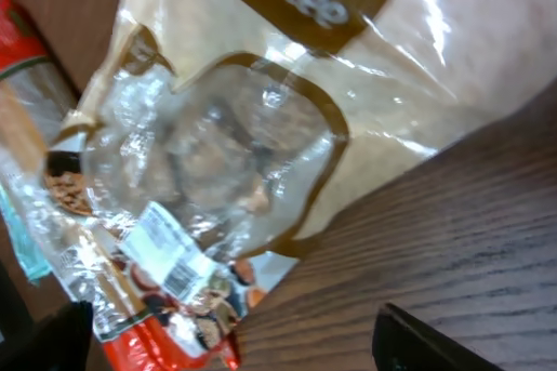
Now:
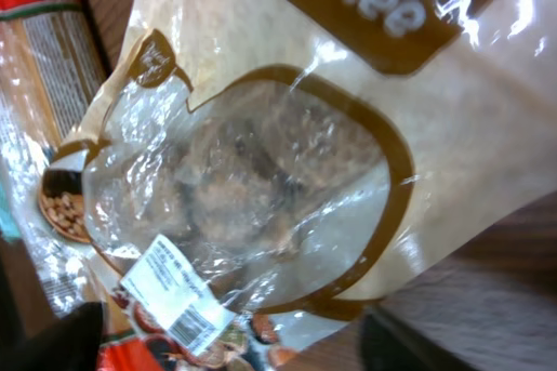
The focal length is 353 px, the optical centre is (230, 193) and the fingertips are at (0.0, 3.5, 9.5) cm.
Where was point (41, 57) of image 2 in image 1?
[27, 103]
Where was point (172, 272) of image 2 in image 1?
[164, 232]
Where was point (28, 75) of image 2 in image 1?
[19, 119]
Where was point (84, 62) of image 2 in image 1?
[61, 98]
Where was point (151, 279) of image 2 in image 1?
[146, 240]
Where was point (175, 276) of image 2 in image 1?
[166, 235]
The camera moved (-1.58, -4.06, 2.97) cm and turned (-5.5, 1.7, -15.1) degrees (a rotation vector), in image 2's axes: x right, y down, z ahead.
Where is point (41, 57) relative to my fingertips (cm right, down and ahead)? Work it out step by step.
In image 1: (27, 103)
Lens distortion: small
Without the rotation = (27, 103) rotated by (5.5, -1.7, 15.1) degrees = (42, 10)
Parallax in y = 10 - 57 = -47 px
Pixels from centre = 10 - 193 = -183 px
Depth = (focal length * move down - pixels from centre * move ahead) / parallax = (353 * (-4.06) - (-183) * 2.97) / (-47) = (-1433.18 - (-543.51)) / (-47) = -889.67 / (-47) = 18.9 cm
Right of the camera = (x - centre x) * depth / focal length = (41 - 230) * 18.9 / 353 = -10.1 cm
Down from the camera = (y - centre y) * depth / focal length = (57 - 193) * 18.9 / 353 = -7.3 cm
Offset = (right, down, depth) - fingertips = (-10.1, -7.3, 18.9) - (0.0, 3.5, 9.5) = (-10.1, -10.8, 9.4) cm
If I closed now, would that point be between the fingertips? no
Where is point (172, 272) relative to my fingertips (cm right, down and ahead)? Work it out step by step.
In image 1: (164, 232)
Lens distortion: small
Without the rotation = (164, 232) rotated by (5.5, -1.7, 15.1) degrees = (150, 179)
Parallax in y = 179 - 272 = -93 px
Pixels from centre = 179 - 193 = -14 px
Depth = (focal length * move down - pixels from centre * move ahead) / parallax = (353 * (-4.06) - (-14) * 2.97) / (-93) = (-1433.18 - (-41.58)) / (-93) = -1391.6 / (-93) = 15.0 cm
Right of the camera = (x - centre x) * depth / focal length = (172 - 230) * 15.0 / 353 = -2.5 cm
Down from the camera = (y - centre y) * depth / focal length = (272 - 193) * 15.0 / 353 = 3.4 cm
Offset = (right, down, depth) - fingertips = (-2.5, 3.4, 15.0) - (0.0, 3.5, 9.5) = (-2.5, -0.1, 5.5) cm
If I closed now, would that point be between the fingertips? no
